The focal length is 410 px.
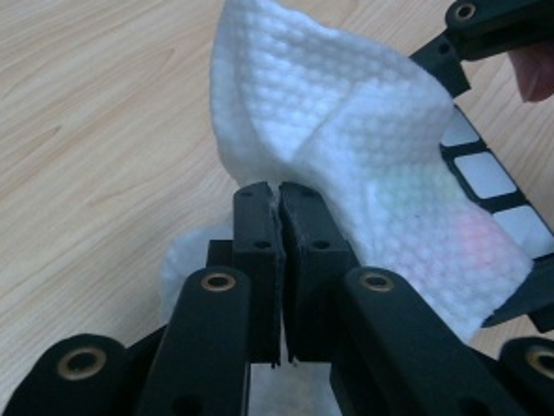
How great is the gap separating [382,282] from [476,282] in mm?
27

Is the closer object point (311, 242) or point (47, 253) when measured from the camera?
point (311, 242)

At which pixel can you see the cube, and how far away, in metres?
(483, 177), 0.125 metres

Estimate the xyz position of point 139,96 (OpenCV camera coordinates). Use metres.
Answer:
(-0.088, -0.072, 0.253)

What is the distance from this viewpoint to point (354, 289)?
71mm

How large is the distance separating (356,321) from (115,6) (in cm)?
32.4

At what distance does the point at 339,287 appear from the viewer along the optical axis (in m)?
0.074

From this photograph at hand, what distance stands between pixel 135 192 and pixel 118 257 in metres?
0.039

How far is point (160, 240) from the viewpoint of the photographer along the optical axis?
0.653 feet

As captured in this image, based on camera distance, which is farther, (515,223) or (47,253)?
(47,253)

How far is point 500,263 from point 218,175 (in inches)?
6.27

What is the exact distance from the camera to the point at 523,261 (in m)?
0.094

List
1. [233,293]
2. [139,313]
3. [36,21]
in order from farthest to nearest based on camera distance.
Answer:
[36,21], [139,313], [233,293]

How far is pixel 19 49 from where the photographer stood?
264 mm

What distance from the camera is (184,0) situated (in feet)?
1.035

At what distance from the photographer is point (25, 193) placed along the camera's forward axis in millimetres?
203

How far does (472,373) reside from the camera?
5.3 cm

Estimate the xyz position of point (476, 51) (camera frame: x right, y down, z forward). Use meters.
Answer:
(0.056, -0.044, 0.120)
